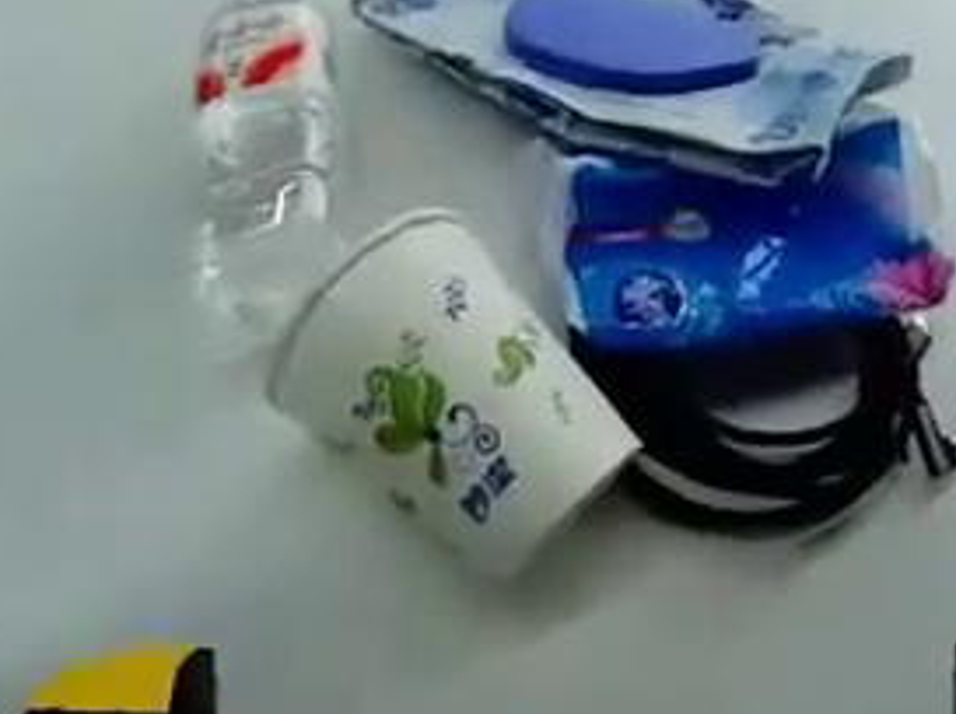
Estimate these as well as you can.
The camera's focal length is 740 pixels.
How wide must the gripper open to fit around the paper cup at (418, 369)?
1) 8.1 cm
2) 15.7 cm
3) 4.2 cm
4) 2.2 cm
1
